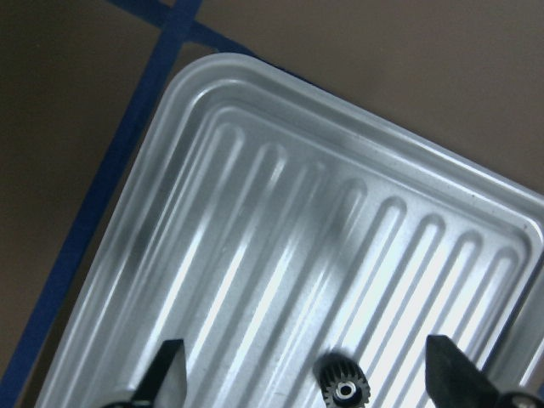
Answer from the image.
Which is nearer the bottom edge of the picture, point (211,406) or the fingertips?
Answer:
point (211,406)
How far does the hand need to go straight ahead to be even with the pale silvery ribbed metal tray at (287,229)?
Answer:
0.023 metres
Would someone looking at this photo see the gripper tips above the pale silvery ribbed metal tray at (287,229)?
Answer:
no
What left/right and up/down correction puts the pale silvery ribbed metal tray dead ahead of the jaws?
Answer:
left by 0.006 metres / up by 0.044 metres
